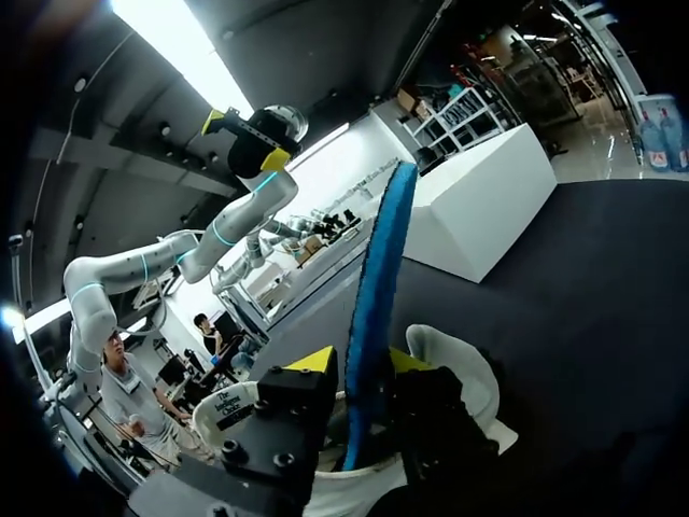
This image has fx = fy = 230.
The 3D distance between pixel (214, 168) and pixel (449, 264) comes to 4579 mm.
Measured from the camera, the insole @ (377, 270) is 85 mm away.
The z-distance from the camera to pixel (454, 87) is 2241 mm.
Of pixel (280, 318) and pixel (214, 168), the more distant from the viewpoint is pixel (214, 168).
